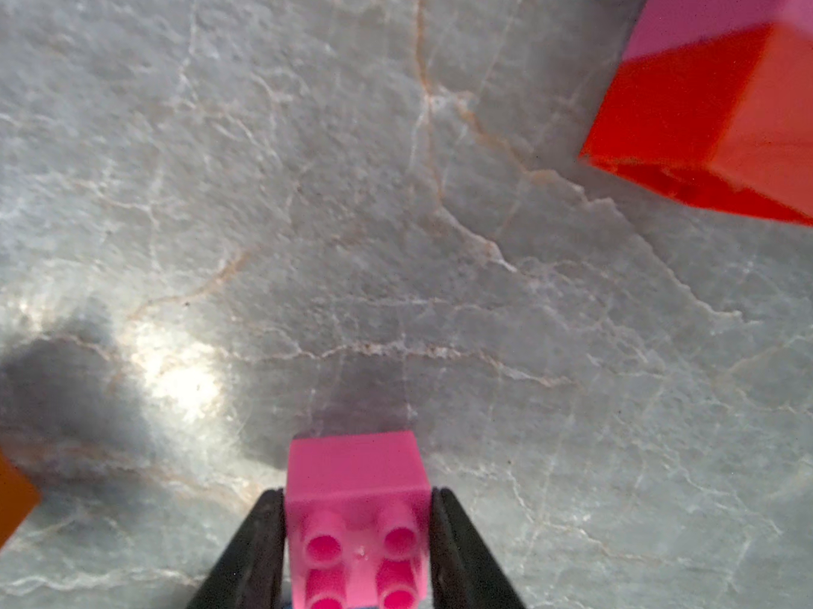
- my fingertips and the pink square studded plastic brick @ (358,529): how far apart? Tell me briefly.
- Around 5 millimetres, I'd say.
